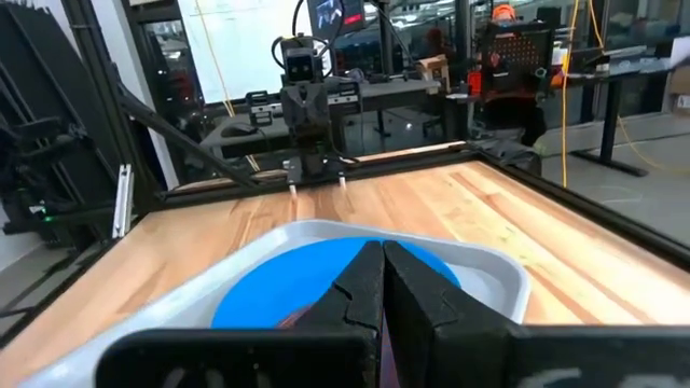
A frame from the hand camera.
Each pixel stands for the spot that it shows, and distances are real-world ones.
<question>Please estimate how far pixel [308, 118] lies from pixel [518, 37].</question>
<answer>Straight line: 6.8 feet.</answer>
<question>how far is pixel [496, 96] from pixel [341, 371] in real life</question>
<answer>The distance is about 8.3 feet.</answer>
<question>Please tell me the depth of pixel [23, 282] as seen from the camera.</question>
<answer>7.5 feet.</answer>
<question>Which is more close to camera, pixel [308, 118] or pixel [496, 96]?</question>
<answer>Pixel [308, 118] is closer.</answer>
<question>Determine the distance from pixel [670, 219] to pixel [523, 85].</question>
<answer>I get 3.8 feet.</answer>
